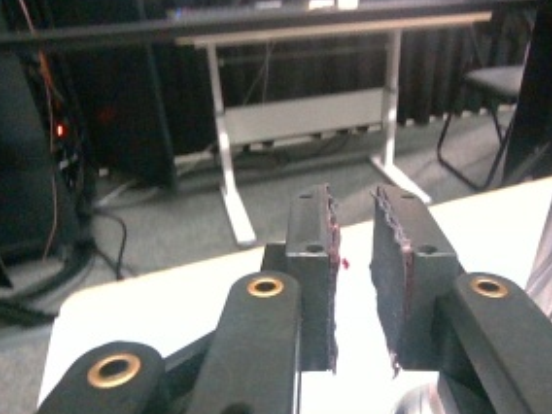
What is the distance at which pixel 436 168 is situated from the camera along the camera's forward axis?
195.7 cm

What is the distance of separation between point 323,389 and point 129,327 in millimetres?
188

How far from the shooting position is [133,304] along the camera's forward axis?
423 mm

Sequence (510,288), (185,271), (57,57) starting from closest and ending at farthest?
1. (510,288)
2. (185,271)
3. (57,57)

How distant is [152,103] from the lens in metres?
1.506

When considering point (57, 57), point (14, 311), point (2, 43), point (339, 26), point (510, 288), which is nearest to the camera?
point (510, 288)

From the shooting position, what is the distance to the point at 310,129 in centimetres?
173.1

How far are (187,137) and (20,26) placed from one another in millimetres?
866

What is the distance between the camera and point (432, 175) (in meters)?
1.895

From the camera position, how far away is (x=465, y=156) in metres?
2.046

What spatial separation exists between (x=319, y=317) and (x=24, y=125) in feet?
4.506

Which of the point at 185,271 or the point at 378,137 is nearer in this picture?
the point at 185,271

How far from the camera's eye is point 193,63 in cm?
189.6

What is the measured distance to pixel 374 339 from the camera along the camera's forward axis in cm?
36.1

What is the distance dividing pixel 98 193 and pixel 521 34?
227.2cm

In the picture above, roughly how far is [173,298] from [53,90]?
56.70 inches

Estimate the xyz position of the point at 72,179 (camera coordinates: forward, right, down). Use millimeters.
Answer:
(1662, -767, -103)

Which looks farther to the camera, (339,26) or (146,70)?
(146,70)

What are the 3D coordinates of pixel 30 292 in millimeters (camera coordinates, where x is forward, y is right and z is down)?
(1320, -734, 257)

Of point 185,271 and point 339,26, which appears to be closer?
point 185,271

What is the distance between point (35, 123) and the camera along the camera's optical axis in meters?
1.233

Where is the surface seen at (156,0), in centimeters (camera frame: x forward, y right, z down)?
(150.0, -41.3, -71.9)

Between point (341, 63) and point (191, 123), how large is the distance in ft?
2.464
